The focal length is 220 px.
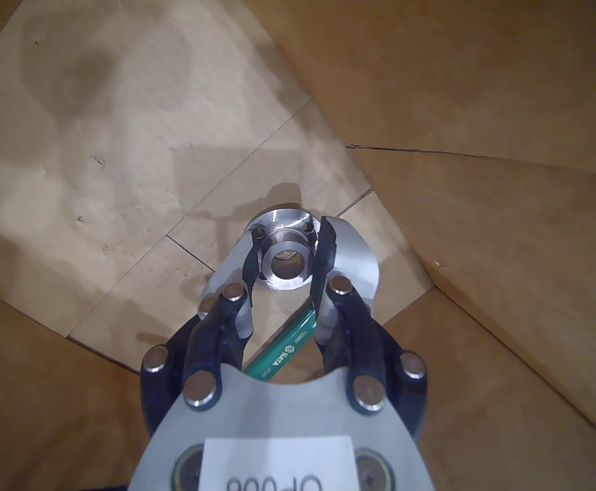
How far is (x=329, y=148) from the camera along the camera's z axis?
0.407ft

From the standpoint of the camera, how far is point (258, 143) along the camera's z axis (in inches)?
4.62

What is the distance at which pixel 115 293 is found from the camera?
0.462 ft

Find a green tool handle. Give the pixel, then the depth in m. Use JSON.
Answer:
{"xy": [284, 349], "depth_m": 0.170}

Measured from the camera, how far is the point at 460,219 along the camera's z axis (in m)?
0.075

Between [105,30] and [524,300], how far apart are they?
198 millimetres

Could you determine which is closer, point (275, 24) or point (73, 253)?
point (275, 24)

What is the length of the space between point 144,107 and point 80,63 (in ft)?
0.101

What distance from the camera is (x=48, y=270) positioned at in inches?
4.94

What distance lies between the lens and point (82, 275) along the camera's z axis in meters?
0.131

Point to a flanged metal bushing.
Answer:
[284, 261]

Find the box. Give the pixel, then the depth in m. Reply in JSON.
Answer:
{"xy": [117, 138], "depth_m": 0.105}

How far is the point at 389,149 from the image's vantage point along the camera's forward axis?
0.084m

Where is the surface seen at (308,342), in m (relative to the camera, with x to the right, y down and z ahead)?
(0.015, 0.087, 0.187)

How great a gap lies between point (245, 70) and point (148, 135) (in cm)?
5.6

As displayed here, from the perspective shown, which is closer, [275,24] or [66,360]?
[275,24]

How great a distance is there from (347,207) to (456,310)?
0.114 metres

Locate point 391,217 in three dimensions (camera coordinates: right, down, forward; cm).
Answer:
(6.9, -1.4, 14.9)

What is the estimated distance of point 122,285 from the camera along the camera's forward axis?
0.139 meters
